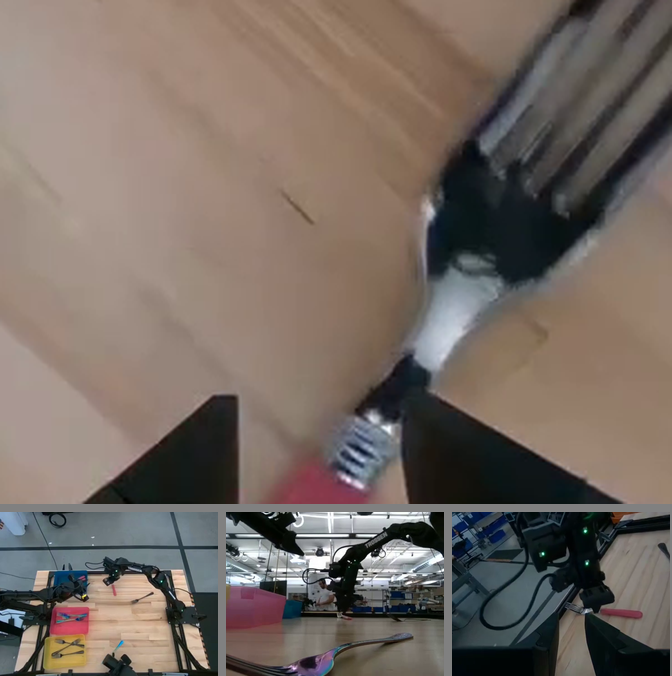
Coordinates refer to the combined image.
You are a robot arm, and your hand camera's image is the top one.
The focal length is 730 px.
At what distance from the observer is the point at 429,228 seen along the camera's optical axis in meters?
0.127

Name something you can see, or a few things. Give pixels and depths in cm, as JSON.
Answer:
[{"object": "fork", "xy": [490, 273], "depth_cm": 12.6}]

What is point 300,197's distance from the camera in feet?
0.430

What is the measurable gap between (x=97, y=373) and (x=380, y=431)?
57 millimetres

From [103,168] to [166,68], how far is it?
2.2 cm

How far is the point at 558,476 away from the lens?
0.079 meters

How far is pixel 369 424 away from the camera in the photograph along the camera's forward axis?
0.132 meters

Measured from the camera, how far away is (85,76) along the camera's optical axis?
0.132 m

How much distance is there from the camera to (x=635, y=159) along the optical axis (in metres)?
0.124

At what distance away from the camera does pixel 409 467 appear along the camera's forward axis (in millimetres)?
102

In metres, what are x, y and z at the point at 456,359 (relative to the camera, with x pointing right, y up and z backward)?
(0.021, -0.020, -0.132)

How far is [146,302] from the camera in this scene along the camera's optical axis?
0.449 feet

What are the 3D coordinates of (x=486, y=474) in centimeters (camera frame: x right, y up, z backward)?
(1.6, -2.4, -7.8)
